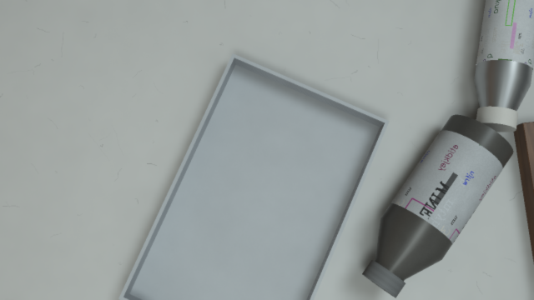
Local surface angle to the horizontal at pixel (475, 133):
21°
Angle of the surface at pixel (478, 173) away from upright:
71°
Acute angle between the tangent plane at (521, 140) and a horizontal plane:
89°
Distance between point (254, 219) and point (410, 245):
123 mm
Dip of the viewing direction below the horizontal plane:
83°
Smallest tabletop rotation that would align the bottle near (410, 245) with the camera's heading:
35°
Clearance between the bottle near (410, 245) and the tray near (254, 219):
22 mm
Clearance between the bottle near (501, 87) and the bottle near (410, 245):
8 mm
